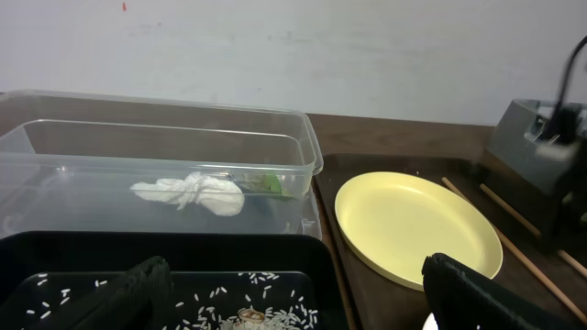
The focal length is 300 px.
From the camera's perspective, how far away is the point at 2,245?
226 millimetres

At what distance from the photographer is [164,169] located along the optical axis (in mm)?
241

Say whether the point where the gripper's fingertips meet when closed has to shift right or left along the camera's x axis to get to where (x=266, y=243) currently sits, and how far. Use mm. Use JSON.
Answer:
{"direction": "left", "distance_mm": 25}

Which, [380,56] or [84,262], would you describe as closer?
[84,262]

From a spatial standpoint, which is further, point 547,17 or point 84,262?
point 547,17

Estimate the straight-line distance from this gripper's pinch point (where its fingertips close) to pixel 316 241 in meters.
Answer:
0.18

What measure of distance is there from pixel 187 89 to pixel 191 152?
9.52 inches

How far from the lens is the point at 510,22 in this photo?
1.859ft

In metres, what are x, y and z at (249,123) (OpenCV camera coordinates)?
(-0.056, -0.051, 0.361)

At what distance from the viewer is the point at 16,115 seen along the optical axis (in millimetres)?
305

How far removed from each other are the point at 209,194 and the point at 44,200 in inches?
5.32

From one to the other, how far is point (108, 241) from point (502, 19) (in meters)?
0.72

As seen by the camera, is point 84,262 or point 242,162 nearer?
point 84,262

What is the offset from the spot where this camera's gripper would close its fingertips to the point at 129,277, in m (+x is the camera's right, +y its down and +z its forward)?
(-0.041, -0.005, -0.020)

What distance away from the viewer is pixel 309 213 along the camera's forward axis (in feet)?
1.16

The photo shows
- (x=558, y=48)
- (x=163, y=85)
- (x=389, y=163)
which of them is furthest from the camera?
(x=558, y=48)

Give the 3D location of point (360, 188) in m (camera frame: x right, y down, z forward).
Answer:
(0.085, 0.030, 0.390)

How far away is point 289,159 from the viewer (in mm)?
378

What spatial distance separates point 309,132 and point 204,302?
0.19 m

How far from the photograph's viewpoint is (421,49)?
0.57 m

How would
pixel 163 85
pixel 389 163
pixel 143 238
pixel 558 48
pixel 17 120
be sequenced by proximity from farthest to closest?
pixel 558 48, pixel 163 85, pixel 389 163, pixel 17 120, pixel 143 238

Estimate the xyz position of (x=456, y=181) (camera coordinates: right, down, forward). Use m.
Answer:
(0.249, 0.024, 0.460)

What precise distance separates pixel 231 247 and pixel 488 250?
10.85 inches

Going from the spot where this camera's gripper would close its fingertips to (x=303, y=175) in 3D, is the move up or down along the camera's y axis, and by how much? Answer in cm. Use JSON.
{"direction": "up", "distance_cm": 2.5}

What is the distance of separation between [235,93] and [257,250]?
38.8 cm

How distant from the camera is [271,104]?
1.970ft

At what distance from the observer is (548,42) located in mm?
596
